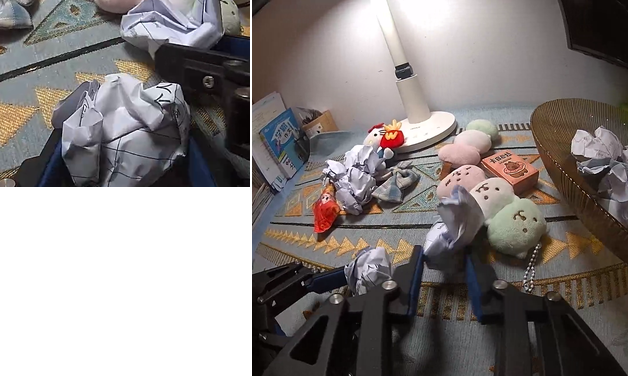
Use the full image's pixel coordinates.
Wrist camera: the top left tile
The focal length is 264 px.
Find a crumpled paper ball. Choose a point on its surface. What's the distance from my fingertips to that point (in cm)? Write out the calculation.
Where the fingertips would meet: pixel (124, 136), depth: about 13.1 cm
Crumpled paper ball: pixel (126, 136), depth: about 9.8 cm
Forward = object depth - fingertip depth = 9.8 - 13.1 = -3.3 cm
Right of the fingertips: about 0.1 cm
Down from the fingertips: about -0.8 cm
Distance = sqrt(forward^2 + right^2 + down^2) = sqrt((-3.3)^2 + 0.1^2 + (-0.8)^2) = 3.4 cm
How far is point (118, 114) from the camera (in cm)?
10.2
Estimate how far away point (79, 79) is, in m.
0.152
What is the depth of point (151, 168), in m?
0.101
